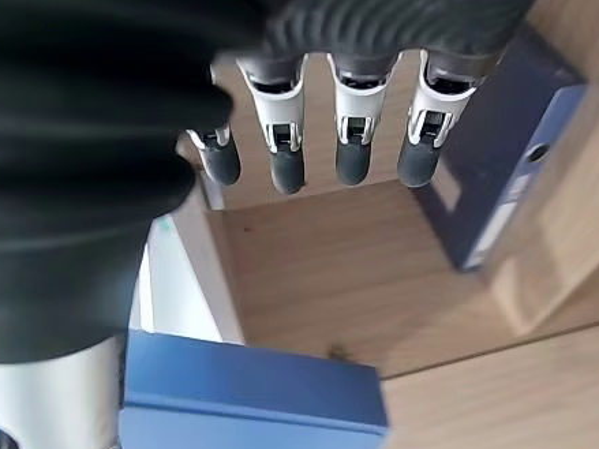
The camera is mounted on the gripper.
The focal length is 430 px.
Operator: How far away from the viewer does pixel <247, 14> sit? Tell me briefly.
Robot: The distance from the camera to pixel <247, 14> is 2.6 inches.
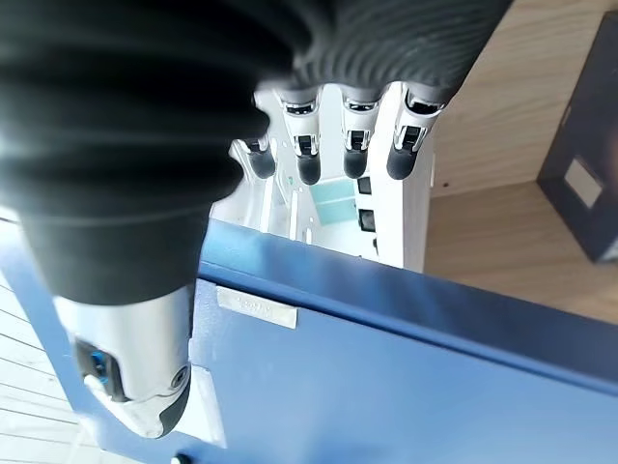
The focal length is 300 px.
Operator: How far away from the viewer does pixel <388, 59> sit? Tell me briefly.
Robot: The distance from the camera to pixel <388, 59> is 3.2 inches.
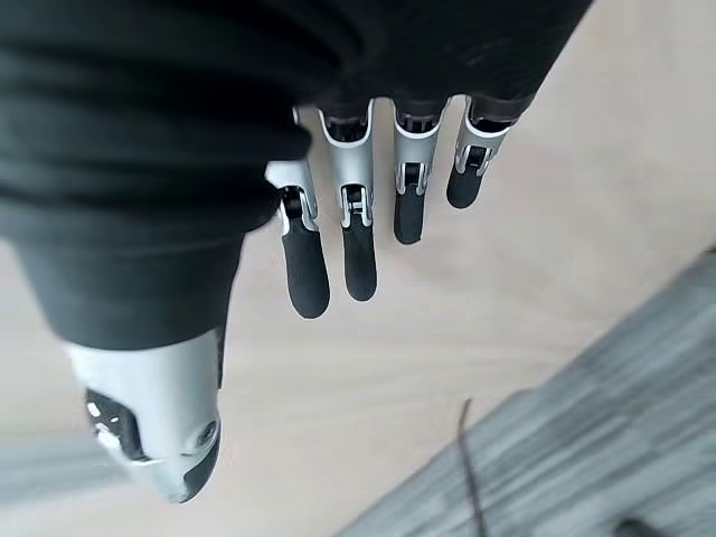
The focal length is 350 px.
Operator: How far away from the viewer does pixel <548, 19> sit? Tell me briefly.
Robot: The distance from the camera to pixel <548, 19> is 2.3 inches.
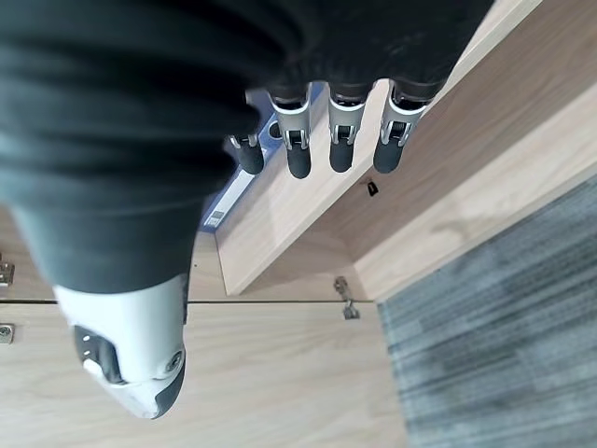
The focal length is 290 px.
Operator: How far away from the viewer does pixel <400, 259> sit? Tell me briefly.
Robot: The distance from the camera to pixel <400, 259> is 26.6 inches.
